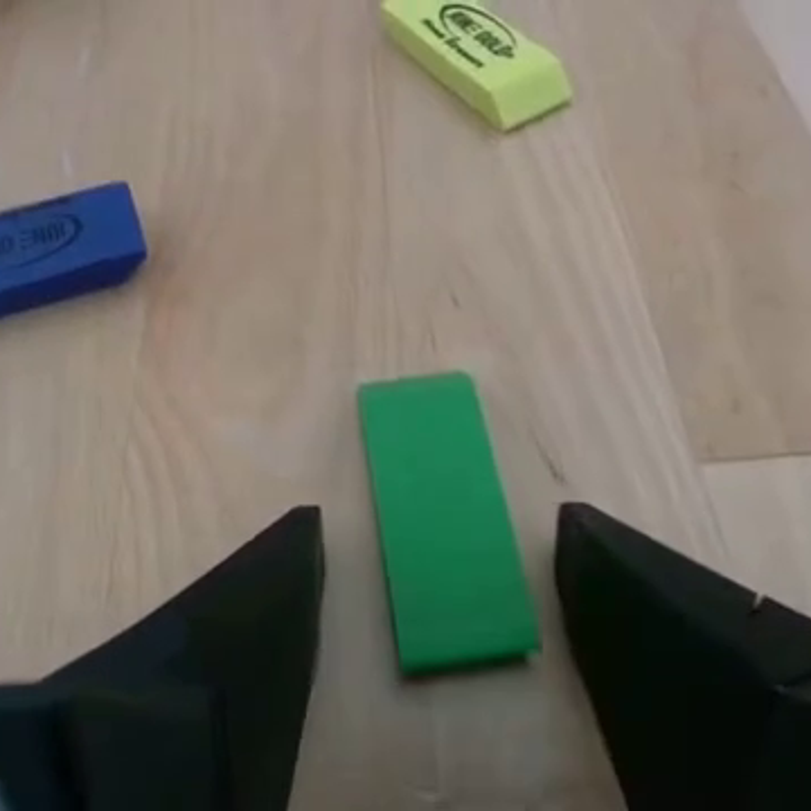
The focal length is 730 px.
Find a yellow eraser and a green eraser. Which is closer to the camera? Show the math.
Yellow eraser: pixel (480, 57), depth: about 16.3 cm
Green eraser: pixel (465, 622), depth: about 10.2 cm
Comparison: 10.2 < 16.3
Answer: green eraser
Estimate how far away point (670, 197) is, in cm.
14.8
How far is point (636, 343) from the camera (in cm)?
13.0
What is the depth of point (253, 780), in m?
0.069
